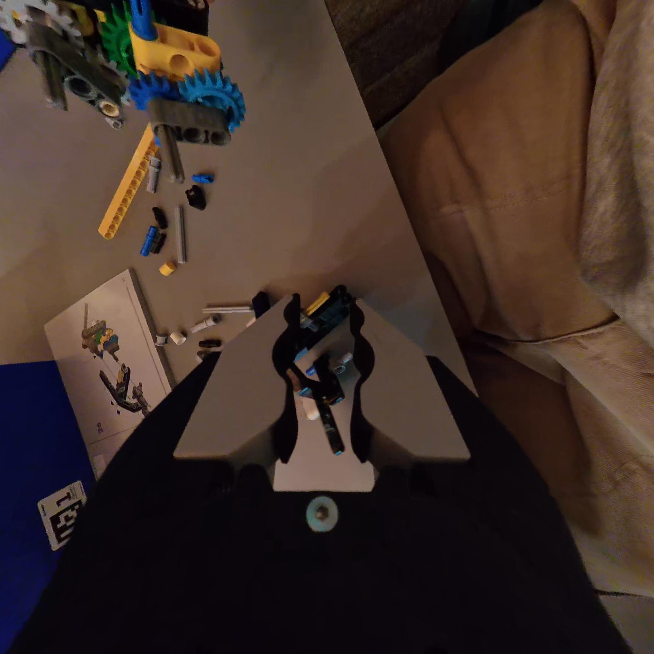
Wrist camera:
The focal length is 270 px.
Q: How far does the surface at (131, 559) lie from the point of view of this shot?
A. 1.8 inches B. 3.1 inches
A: A. 1.8 inches
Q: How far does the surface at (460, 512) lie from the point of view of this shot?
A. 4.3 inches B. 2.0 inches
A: B. 2.0 inches
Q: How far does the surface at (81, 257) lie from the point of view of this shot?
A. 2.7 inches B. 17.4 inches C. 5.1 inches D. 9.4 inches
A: D. 9.4 inches
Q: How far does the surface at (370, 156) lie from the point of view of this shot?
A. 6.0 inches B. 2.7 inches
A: A. 6.0 inches
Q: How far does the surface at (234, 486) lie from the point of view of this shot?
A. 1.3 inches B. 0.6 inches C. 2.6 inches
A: C. 2.6 inches
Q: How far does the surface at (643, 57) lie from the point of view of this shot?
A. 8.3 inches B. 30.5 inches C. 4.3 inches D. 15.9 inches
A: C. 4.3 inches
